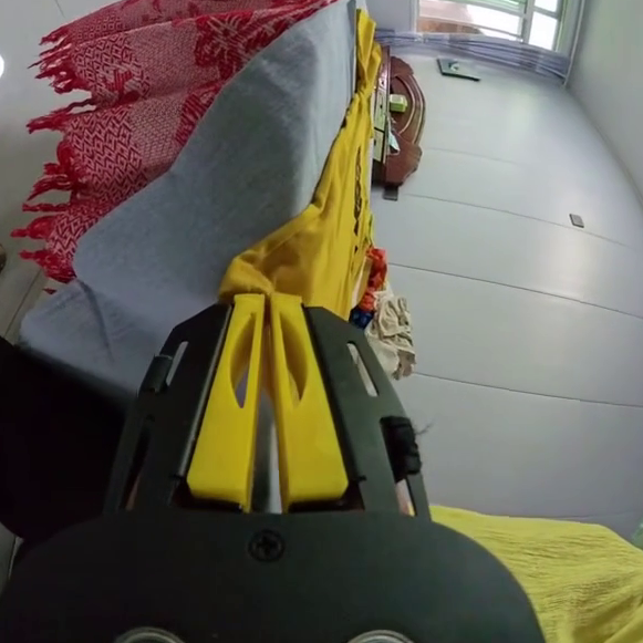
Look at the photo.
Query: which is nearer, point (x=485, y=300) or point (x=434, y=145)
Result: point (x=485, y=300)
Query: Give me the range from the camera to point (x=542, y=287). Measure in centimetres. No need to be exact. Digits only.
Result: 185
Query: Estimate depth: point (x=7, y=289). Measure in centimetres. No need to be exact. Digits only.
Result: 66
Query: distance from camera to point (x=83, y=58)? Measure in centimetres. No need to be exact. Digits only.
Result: 26
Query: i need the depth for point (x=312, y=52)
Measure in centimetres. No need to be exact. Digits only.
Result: 24
